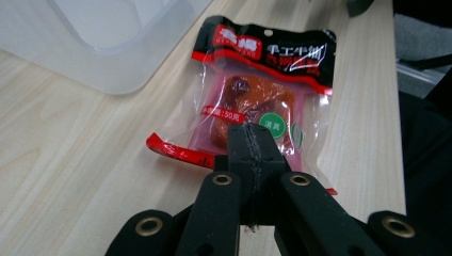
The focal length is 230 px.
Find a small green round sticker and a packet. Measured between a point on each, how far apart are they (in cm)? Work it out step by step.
Small green round sticker: pixel (272, 121), depth ~ 14.7 cm
Packet: pixel (265, 82), depth ~ 16.6 cm
Offset across the image ~ 2.8 cm
Depth offset = 16.6 - 14.7 = 1.9 cm
Total distance = sqrt(offset across the image**2 + depth offset**2) = sqrt(2.8**2 + 1.9**2) = 3.4 cm
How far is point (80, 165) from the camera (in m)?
0.143
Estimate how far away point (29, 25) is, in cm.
12.1
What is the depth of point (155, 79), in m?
0.183
